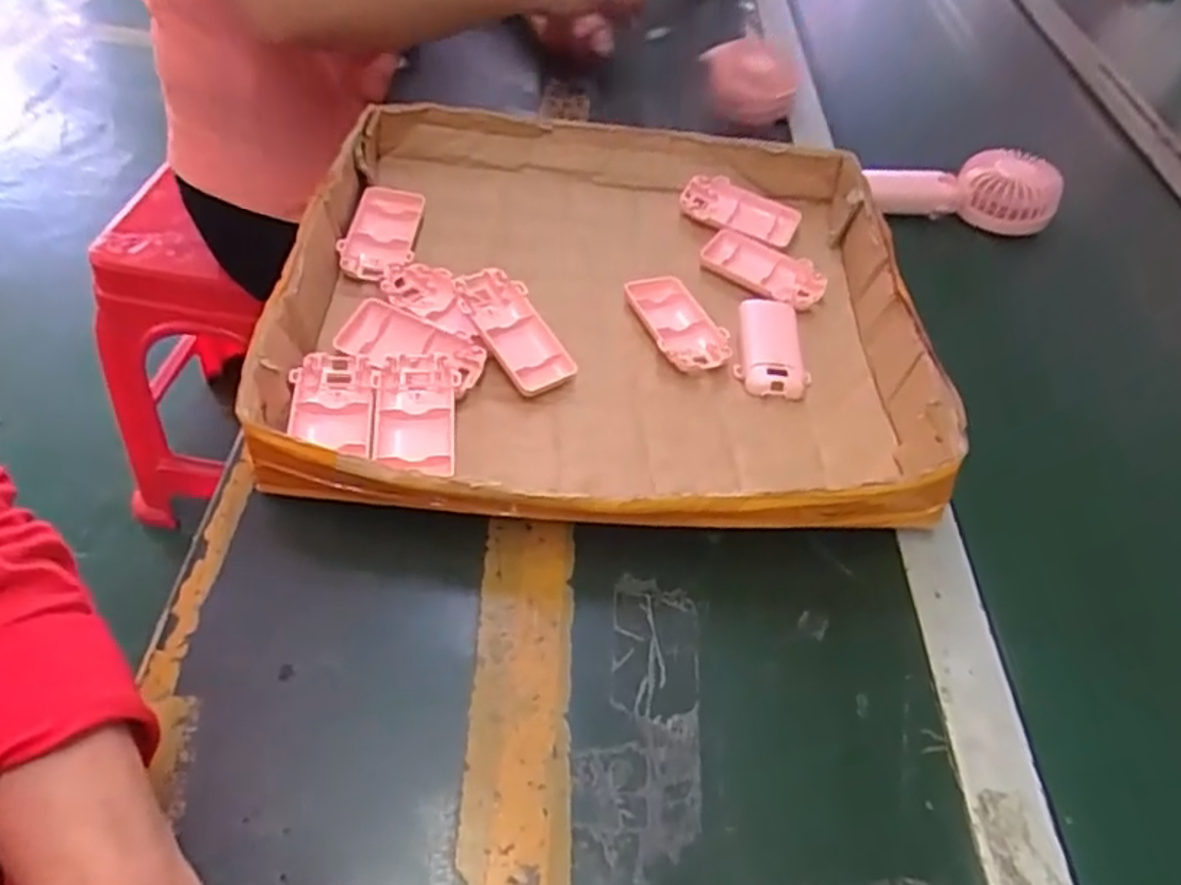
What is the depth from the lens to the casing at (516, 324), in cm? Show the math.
Edges: (475, 272), (552, 389)
Actual span across the view ≈ 9.1 cm
Apparent span = √((552 - 475)² + (389 - 272)²) = 140 px
Focal length ≈ 810 px
Depth = focal length × actual span / apparent span = 810 × 9.1 / 140 = 52.6 cm
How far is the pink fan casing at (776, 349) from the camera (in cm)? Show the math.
Edges: (771, 300), (771, 396)
Actual span across the view ≈ 6.8 cm
Apparent span = 396 - 300 = 96 px
Depth = focal length × actual span / apparent span = 810 × 6.8 / 96 = 57.4 cm
